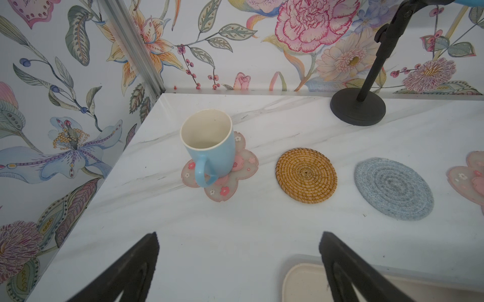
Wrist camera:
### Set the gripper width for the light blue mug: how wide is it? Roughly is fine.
~7 cm

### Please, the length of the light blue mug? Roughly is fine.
~12 cm

